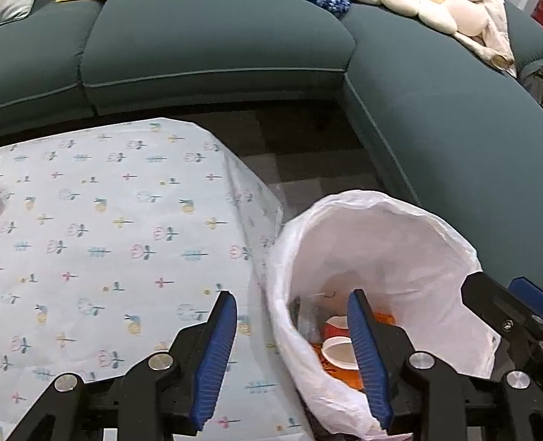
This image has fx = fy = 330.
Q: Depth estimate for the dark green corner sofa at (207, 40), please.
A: 679 millimetres.
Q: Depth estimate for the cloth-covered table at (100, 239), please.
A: 303 millimetres.
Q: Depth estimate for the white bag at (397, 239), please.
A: 388 millimetres.
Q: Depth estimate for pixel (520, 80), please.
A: 953 millimetres.
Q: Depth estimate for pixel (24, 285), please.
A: 259 millimetres.
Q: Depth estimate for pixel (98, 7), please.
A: 725 millimetres.
